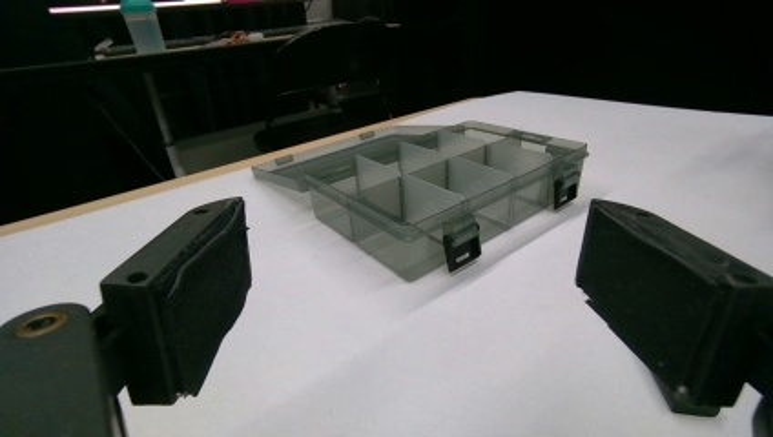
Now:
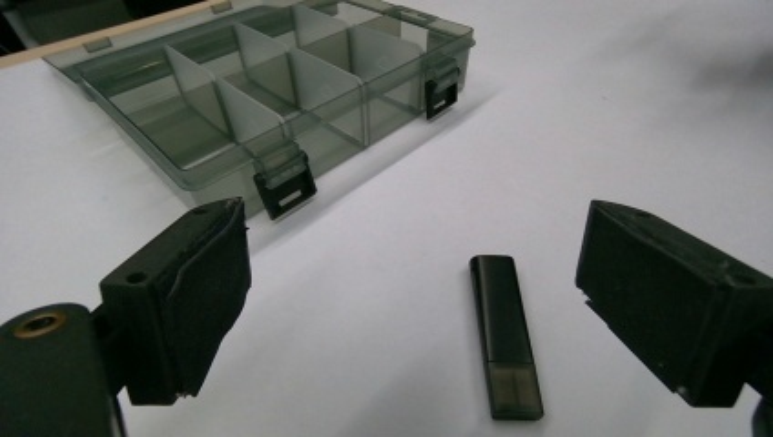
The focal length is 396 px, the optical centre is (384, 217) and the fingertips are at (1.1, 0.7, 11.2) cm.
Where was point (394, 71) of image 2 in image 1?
[534, 171]
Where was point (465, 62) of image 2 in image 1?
[581, 169]
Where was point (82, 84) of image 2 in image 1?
[302, 178]
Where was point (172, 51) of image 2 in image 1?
[361, 158]
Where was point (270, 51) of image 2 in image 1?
[430, 160]
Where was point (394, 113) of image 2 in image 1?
[525, 206]
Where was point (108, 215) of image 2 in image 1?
[321, 266]
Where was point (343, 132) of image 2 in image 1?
[488, 217]
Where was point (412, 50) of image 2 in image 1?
[543, 157]
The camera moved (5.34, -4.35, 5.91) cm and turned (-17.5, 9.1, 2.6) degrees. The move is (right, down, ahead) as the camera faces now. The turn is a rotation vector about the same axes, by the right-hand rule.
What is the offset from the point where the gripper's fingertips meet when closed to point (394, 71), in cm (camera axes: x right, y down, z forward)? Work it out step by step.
Match in image 1: (534, 171)
Lens distortion: small
Without the rotation = (534, 171) rotated by (17.5, -9.1, -2.6) degrees = (470, 39)
Parallax in x = 470 - 394 = 76 px
Pixels from centre = 470 - 384 = 86 px
Depth = (focal length · move right - pixels from centre · move ahead) / parallax = (396 · 5.34 - 86 · 5.91) / 76 = (2114.64 - 508.26) / 76 = 1606.38 / 76 = 21.1 cm
Right of the camera = (x - centre x) · depth / focal length = (394 - 384) · 21.1 / 396 = 0.5 cm
Down from the camera = (y - centre y) · depth / focal length = (71 - 217) · 21.1 / 396 = -7.8 cm
Offset = (right, down, depth) - fingertips = (0.5, -7.8, 21.1) - (1.1, 0.7, 11.2) = (-0.6, -8.5, 9.9) cm
Is that point where the fingertips would close? no
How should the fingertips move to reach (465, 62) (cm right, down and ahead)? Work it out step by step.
Match in image 1: (581, 169)
Lens distortion: small
Without the rotation = (581, 169) rotated by (17.5, -9.1, -2.6) degrees = (516, 37)
Parallax in x = 516 - 465 = 51 px
Pixels from centre = 516 - 384 = 132 px
Depth = (focal length · move right - pixels from centre · move ahead) / parallax = (396 · 5.34 - 132 · 5.91) / 51 = (2114.64 - 780.12) / 51 = 1334.52 / 51 = 26.2 cm
Right of the camera = (x - centre x) · depth / focal length = (465 - 384) · 26.2 / 396 = 5.4 cm
Down from the camera = (y - centre y) · depth / focal length = (62 - 217) · 26.2 / 396 = -10.3 cm
Offset = (right, down, depth) - fingertips = (5.4, -10.3, 26.2) - (1.1, 0.7, 11.2) = (4.3, -11.0, 15.0) cm
Is that point where the fingertips would close? no
